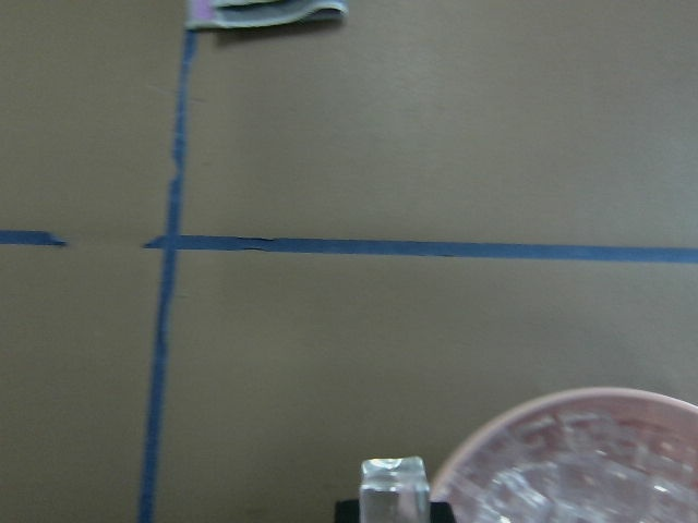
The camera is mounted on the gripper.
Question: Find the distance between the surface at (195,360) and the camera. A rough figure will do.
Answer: 0.34 m.

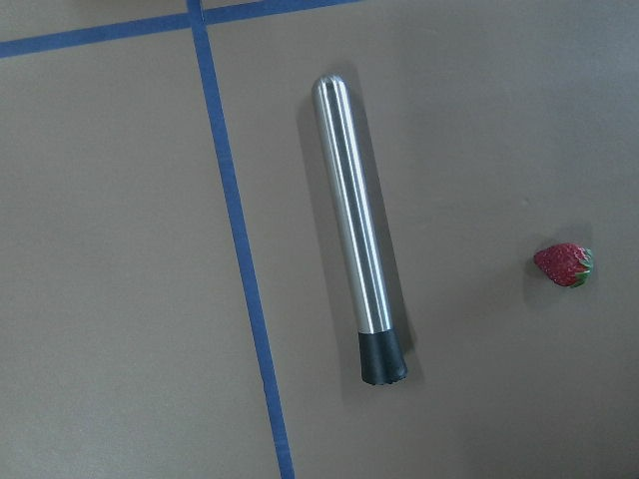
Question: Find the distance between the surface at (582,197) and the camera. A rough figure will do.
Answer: 0.34 m.

